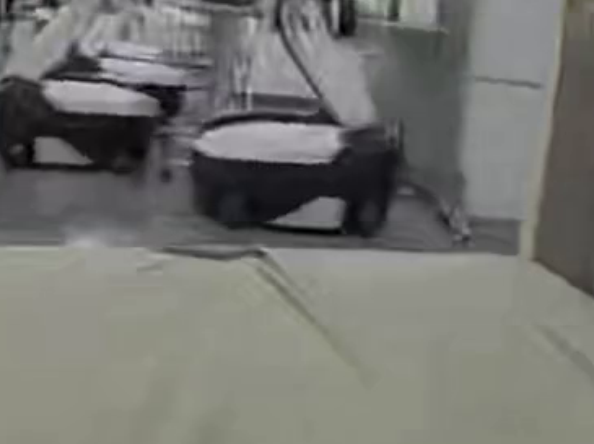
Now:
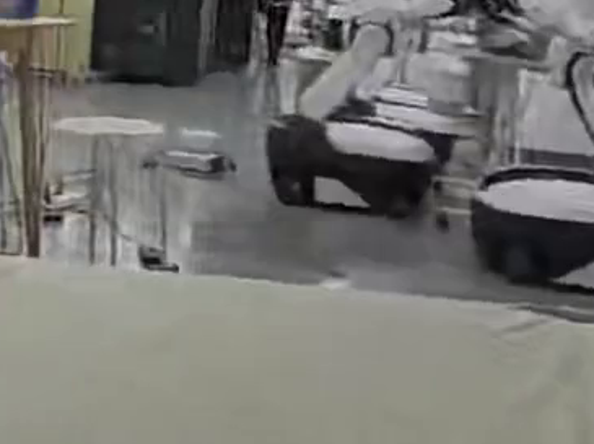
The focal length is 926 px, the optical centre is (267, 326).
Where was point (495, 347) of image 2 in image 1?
[112, 294]
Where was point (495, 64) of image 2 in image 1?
[222, 13]
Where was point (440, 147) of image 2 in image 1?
[166, 99]
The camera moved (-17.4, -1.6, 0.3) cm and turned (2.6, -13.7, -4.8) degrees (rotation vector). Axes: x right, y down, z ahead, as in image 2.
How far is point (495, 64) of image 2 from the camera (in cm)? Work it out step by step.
In image 1: (222, 13)
Lens distortion: too large to triangulate
Depth by eye ≈ 380.9 cm
